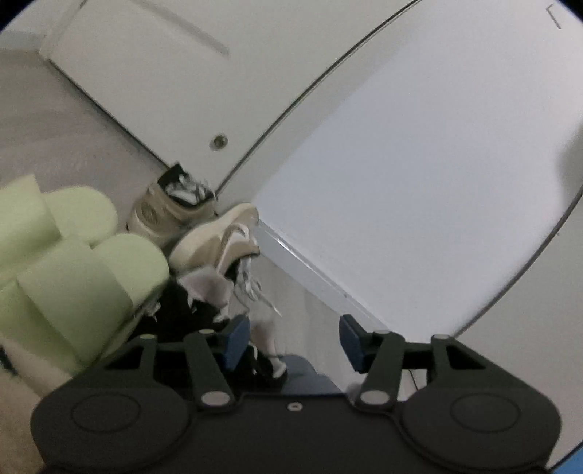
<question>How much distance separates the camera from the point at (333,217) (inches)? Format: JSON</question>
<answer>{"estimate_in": 23.5}</answer>
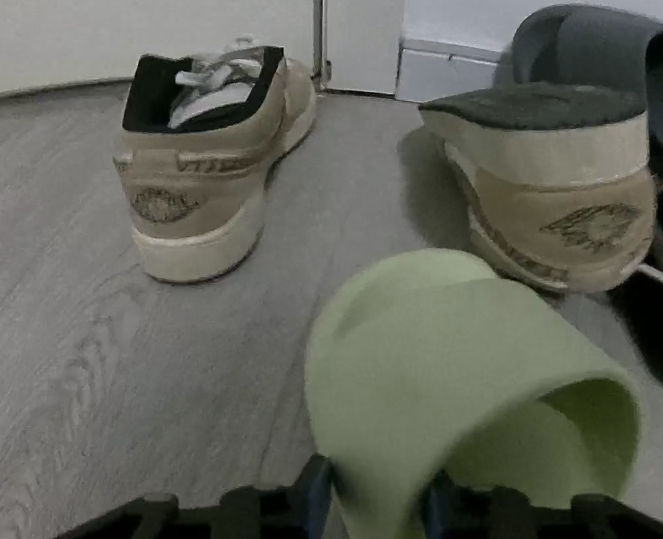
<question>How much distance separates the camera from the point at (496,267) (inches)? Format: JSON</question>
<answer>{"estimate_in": 8.7}</answer>
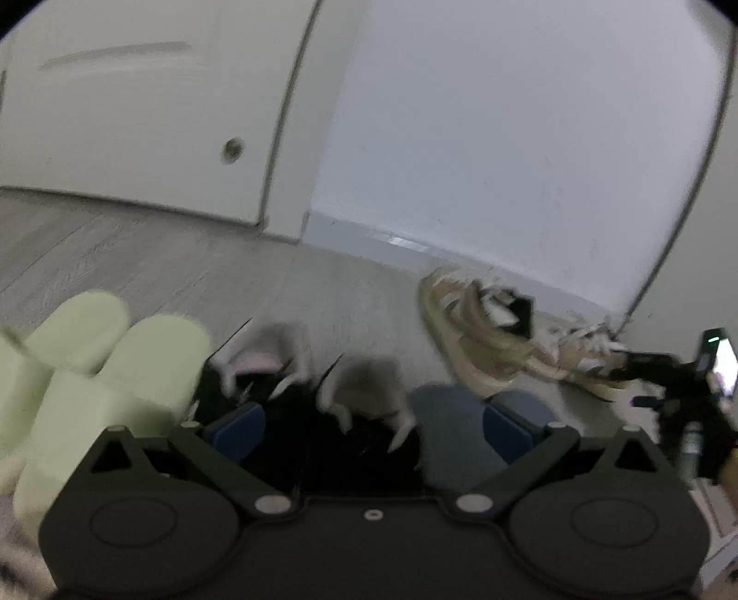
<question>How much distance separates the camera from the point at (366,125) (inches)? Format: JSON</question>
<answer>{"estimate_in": 17.5}</answer>
